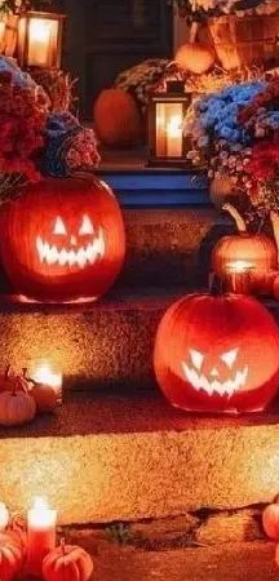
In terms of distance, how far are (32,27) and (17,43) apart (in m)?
0.13

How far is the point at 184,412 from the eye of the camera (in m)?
4.06

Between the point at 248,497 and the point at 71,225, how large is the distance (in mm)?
1222

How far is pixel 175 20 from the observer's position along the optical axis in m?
9.76

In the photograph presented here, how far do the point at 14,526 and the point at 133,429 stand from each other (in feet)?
1.55

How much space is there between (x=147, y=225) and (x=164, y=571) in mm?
1837

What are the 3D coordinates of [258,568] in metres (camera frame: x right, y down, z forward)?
(0.34, 0.80, 3.57)

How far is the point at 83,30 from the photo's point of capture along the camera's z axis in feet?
32.3

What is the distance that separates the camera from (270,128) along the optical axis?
5051 millimetres

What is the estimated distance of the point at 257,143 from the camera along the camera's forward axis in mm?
4848

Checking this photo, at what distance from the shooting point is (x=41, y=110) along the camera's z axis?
16.1ft

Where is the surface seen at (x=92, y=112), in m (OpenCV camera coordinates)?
(-0.38, -1.42, 9.90)

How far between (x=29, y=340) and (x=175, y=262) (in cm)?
97

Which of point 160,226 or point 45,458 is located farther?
point 160,226

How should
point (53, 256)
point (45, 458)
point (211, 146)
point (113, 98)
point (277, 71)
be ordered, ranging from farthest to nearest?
point (113, 98) → point (277, 71) → point (211, 146) → point (53, 256) → point (45, 458)

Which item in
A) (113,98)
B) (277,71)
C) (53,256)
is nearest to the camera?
(53,256)

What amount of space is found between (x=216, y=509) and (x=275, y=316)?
0.93m

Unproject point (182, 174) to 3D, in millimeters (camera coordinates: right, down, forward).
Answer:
(216, -576, 6160)

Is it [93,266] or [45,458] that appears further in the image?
[93,266]

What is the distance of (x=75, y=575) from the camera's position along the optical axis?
11.1 ft

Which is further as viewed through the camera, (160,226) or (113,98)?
(113,98)

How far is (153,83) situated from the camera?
896 centimetres

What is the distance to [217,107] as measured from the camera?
5582 millimetres
